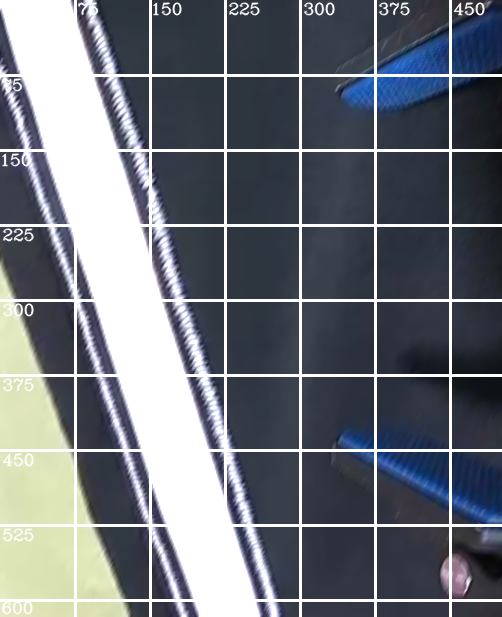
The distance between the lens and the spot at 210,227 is 0.187 meters.
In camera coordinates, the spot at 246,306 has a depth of 0.191 meters.
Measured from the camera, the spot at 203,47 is 0.168 meters away.
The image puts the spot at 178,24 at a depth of 0.168 meters.
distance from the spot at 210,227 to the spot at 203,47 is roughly 0.060 meters
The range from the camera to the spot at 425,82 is 0.104 meters.
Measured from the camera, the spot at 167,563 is 0.242 meters away.
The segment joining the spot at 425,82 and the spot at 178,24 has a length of 0.100 meters.
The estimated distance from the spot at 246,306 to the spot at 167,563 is 0.135 meters.
